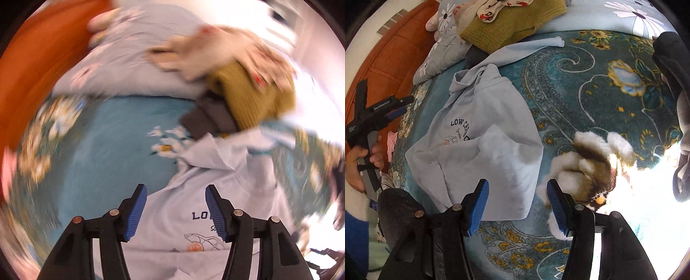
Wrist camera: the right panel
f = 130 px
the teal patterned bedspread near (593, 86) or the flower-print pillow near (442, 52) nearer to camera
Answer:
teal patterned bedspread
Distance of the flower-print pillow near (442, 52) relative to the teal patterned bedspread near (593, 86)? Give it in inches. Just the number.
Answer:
25.4
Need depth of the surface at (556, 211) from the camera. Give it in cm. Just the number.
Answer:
8.7
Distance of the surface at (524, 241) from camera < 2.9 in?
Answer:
nope
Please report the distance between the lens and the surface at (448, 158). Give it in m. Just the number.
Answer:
0.257
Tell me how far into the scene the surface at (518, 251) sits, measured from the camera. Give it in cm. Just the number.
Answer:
15.9
